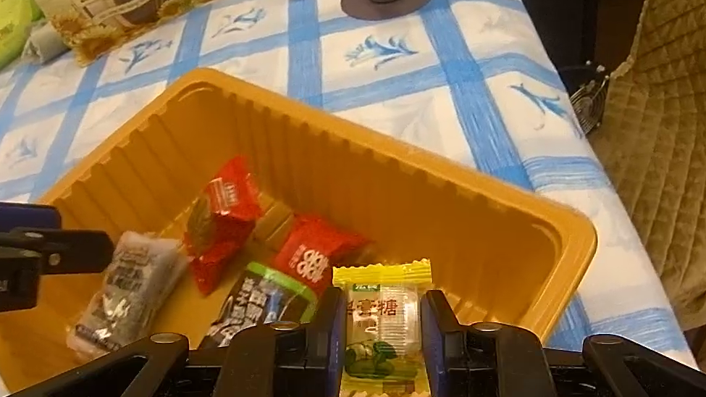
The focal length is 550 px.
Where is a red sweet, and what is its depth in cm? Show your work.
Location: (313, 245)
Opposite edges: (303, 282), (333, 225)
Span in pixels = √((333 - 303)² + (282 - 225)²) = 64 px
Actual span ≈ 3.4 cm
Distance = focal length × actual span / span in pixels = 550 × 3.4 / 64 = 29.2 cm
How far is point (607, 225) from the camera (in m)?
0.280
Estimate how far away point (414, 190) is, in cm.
25.1
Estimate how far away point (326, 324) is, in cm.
10.4
